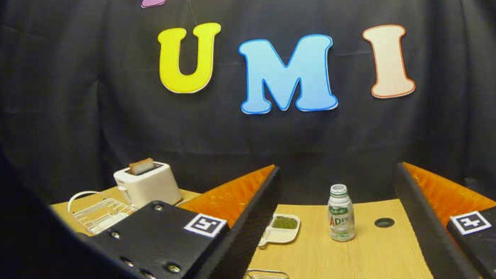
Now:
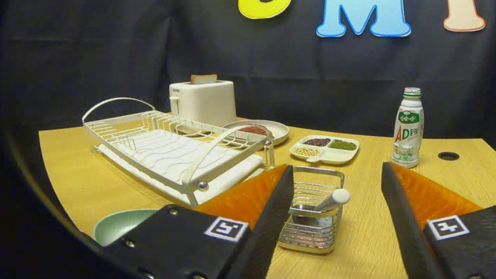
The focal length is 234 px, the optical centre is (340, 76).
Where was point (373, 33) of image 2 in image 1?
[299, 108]
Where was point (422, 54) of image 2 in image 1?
[351, 124]
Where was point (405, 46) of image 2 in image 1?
[333, 118]
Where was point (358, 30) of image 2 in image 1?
[283, 106]
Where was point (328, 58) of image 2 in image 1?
[257, 134]
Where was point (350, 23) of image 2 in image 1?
[274, 98]
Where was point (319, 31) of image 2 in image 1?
[244, 108]
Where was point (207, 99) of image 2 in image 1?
[151, 187]
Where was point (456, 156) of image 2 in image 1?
[392, 222]
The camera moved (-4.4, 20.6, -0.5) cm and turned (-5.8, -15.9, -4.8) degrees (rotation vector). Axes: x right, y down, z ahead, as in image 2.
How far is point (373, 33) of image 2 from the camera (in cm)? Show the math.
In image 1: (299, 108)
Lens distortion: too large to triangulate
Estimated depth ≈ 80.0 cm
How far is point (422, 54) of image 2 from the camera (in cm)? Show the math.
In image 1: (351, 124)
Lens distortion: too large to triangulate
Estimated depth ≈ 76.9 cm
